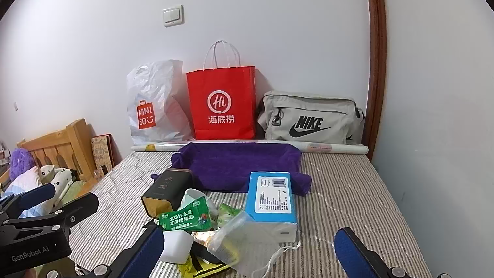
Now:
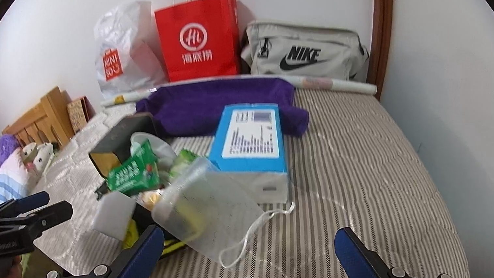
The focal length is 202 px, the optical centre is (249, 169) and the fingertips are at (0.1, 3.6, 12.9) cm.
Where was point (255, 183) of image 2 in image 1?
[276, 229]
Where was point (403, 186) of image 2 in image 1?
[380, 229]
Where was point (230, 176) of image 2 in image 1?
[260, 224]
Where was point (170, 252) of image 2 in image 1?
[217, 272]
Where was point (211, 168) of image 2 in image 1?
[248, 219]
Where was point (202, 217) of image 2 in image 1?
[240, 250]
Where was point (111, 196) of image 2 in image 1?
[178, 233]
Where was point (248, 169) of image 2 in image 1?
[272, 220]
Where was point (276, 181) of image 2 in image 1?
[289, 228]
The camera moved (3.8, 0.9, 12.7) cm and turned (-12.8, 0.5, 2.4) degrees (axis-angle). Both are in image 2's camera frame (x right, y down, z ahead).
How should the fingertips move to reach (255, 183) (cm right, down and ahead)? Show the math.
In image 1: (276, 229)
Lens distortion: small
Without the rotation = (276, 229) rotated by (12.8, -0.5, -2.4) degrees = (275, 181)
Disparity in x = 275 - 255 = 20 px
Pixels from centre = 275 - 249 = 26 px
Depth = (focal length × move right - pixels from centre × move ahead) / disparity = (202 × 3.8 - 26 × 12.7) / 20 = (767.6 - 330.2) / 20 = 437.4 / 20 = 21.9 cm
Right of the camera = (x - centre x) × depth / focal length = (255 - 249) × 21.9 / 202 = 0.7 cm
Down from the camera = (y - centre y) × depth / focal length = (183 - 169) × 21.9 / 202 = 1.5 cm
From the fingertips = (right, down, depth) - fingertips = (0.7, 1.5, 21.9) - (0.1, 3.6, 12.9) = (0.6, -2.1, 9.0) cm
Would closing now pinch that exact spot? no
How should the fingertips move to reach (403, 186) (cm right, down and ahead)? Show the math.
In image 1: (380, 229)
Lens distortion: too large to triangulate
Depth ≈ 24.8 cm
Right of the camera ≈ 24.3 cm
Down from the camera ≈ 2.7 cm
From the fingertips = (right, down, depth) - fingertips = (24.3, 2.7, 24.8) - (0.1, 3.6, 12.9) = (24.2, -0.9, 11.9) cm
Would closing now pinch that exact spot? no
